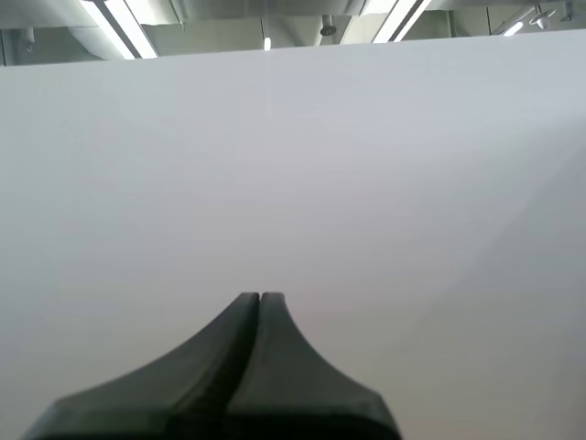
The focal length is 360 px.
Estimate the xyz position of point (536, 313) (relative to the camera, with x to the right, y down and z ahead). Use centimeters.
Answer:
(44.7, 18.4, 66.4)

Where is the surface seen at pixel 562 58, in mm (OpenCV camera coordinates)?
(501, -296, 669)

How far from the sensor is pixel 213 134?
59.4 cm

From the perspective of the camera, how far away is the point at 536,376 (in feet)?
2.17

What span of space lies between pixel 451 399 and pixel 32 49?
8.734 feet

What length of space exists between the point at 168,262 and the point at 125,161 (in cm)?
18.2

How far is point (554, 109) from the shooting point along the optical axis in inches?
26.28

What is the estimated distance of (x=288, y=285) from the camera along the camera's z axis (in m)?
0.61

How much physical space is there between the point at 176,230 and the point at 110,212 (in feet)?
0.36

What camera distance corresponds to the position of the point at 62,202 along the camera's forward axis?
1.908 ft

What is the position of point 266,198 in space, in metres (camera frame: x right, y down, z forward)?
(-0.052, -0.028, 0.605)

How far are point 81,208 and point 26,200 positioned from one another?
3.61 inches

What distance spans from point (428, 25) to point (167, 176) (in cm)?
228.6

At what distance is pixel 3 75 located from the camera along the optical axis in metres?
0.56

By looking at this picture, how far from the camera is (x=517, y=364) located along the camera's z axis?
25.88 inches

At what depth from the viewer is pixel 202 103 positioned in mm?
603

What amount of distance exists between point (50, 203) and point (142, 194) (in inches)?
5.88

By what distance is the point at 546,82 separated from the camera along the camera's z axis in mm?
666
